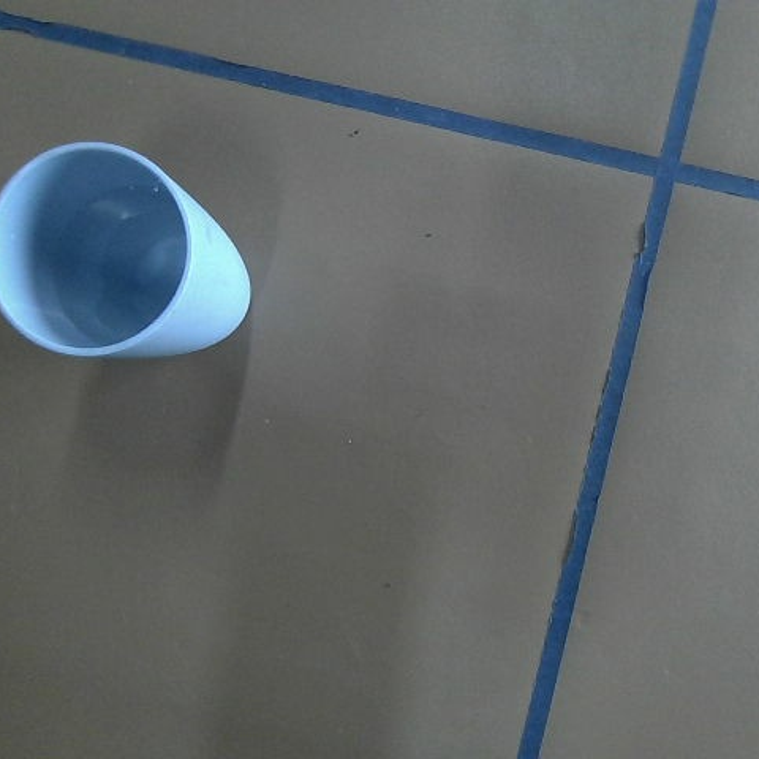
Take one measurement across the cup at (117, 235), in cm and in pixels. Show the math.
Physical span ≈ 7.8 cm
Edge pixels: (117, 146), (117, 356)
Span in the image = 356 - 146 = 210 px
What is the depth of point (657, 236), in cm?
36.5
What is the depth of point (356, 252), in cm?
36.9
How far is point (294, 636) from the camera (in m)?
0.360
